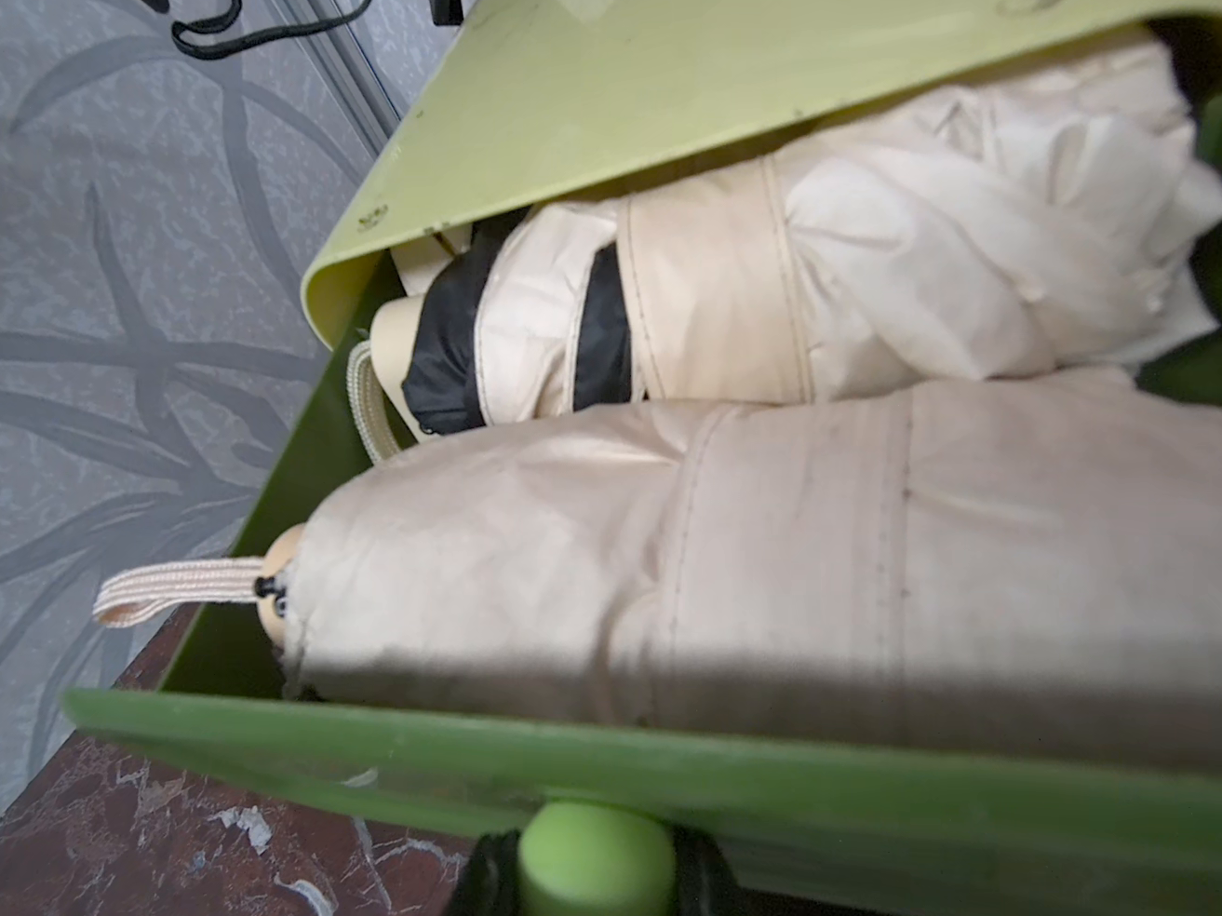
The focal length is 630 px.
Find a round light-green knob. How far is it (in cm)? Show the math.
Position in the image: (597, 856)
Endpoints: (520, 900), (672, 900)
Apparent span = 672 - 520 = 152 px
Physical span ≈ 1.9 cm
Distance = focal length * physical span / apparent span = 630 * 1.9 / 152 = 7.9 cm
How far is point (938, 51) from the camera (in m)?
0.096
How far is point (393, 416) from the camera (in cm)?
16.7
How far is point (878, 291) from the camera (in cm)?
9.5
